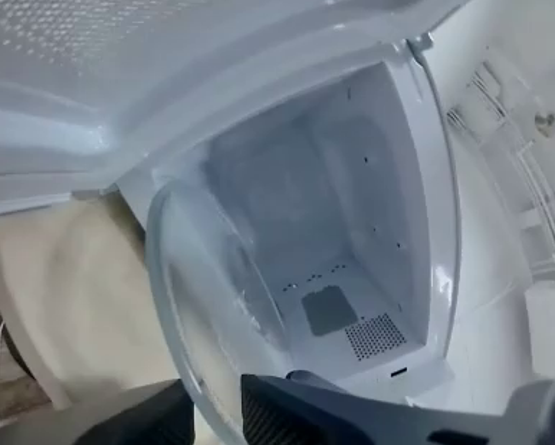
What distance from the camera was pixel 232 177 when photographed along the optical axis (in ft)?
1.281

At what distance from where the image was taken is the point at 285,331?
321 mm

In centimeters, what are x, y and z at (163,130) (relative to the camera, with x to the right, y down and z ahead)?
(-5.9, -5.4, 10.7)

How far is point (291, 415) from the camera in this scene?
0.188 ft

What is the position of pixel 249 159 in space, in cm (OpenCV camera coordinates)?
(-4.6, -11.2, 38.4)

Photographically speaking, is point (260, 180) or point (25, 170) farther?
point (260, 180)

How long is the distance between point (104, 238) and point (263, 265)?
0.344 metres

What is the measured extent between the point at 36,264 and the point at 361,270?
44.1cm

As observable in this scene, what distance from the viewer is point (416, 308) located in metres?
0.241

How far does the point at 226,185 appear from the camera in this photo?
39.2 centimetres

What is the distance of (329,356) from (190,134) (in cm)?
28.9

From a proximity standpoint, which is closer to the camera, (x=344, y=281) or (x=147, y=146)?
(x=147, y=146)

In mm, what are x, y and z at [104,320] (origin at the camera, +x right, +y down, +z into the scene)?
(-107, 59, 98)

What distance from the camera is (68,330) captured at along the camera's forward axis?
0.072 m

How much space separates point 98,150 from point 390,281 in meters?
0.355

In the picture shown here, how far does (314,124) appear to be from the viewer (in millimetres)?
345

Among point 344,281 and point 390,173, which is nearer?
point 390,173

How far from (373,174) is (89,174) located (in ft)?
0.898

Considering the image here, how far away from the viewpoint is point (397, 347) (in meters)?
0.232

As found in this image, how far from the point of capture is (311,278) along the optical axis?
431mm

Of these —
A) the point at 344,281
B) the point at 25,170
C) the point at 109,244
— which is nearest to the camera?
the point at 25,170

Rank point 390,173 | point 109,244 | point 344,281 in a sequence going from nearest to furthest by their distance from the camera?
point 109,244 → point 390,173 → point 344,281

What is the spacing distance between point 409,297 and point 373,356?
0.085 metres
